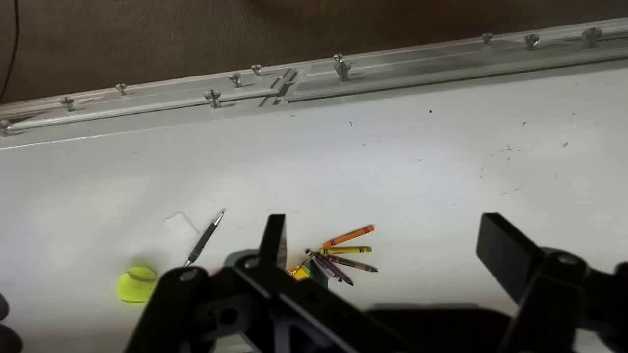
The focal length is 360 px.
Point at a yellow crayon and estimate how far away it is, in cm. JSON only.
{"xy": [343, 249], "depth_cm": 59.9}
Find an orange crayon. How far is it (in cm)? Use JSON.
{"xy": [369, 228], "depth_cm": 58.4}
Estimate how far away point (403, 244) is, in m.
0.60
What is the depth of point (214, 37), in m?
1.33
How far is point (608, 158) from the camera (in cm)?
53.0
